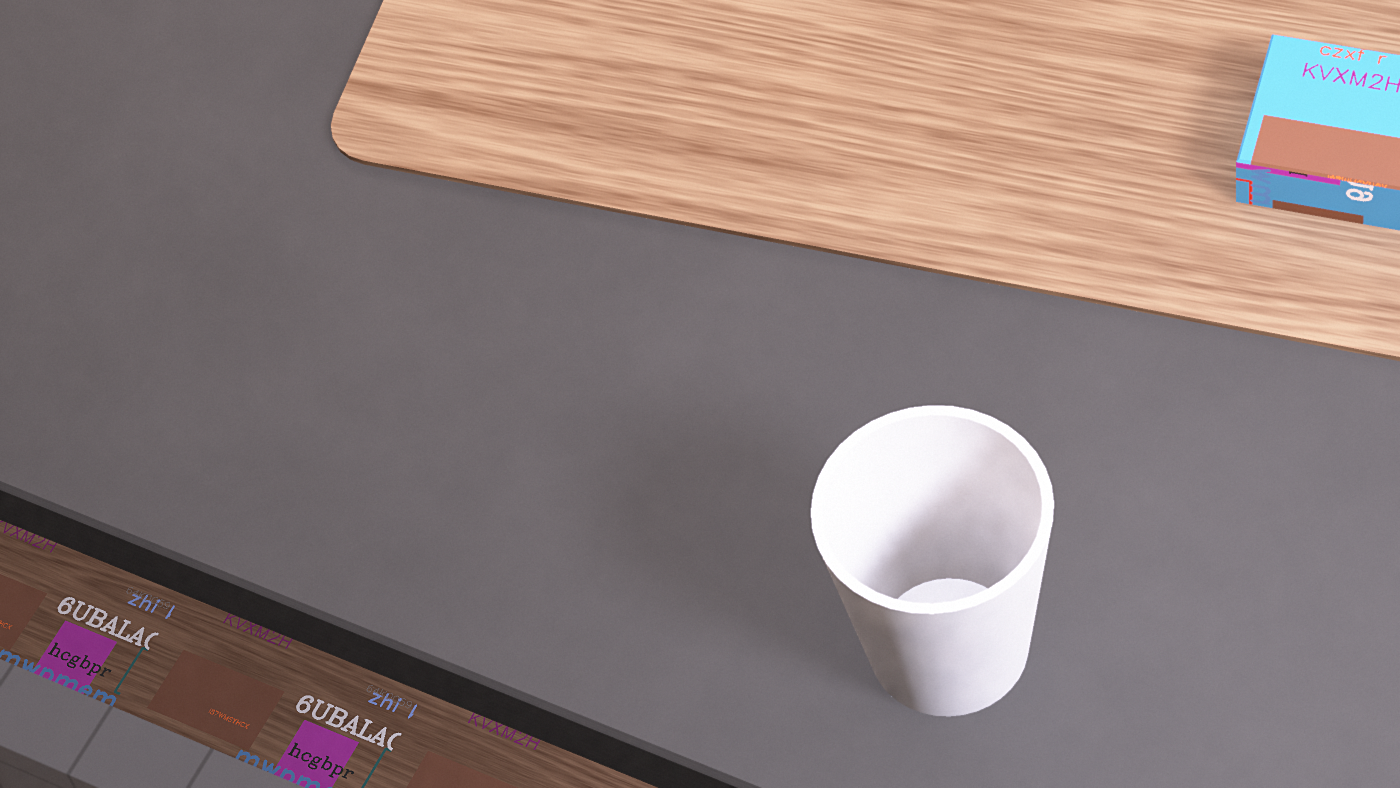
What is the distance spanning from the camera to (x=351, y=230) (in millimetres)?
1219

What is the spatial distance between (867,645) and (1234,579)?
4.64 inches

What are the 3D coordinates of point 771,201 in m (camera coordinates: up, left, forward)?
(0.062, -0.023, 1.203)

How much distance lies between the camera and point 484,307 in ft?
3.925

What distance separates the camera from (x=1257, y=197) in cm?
117.6

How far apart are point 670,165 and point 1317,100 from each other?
20.9cm

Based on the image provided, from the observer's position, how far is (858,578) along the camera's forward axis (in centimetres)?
108.7

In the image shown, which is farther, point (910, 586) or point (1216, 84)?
point (1216, 84)

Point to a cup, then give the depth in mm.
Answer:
[937,543], 1105 mm

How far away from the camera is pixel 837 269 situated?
1189 millimetres

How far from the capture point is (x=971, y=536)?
3.608 feet

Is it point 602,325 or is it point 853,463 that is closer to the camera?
point 853,463

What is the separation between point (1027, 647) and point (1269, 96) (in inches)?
8.07

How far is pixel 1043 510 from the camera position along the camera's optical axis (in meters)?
1.039

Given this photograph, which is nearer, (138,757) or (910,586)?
(138,757)

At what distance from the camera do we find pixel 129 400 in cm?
119.3

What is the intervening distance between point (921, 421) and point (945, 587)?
7.4 cm

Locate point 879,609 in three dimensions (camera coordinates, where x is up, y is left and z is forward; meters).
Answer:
(-0.060, -0.050, 1.033)
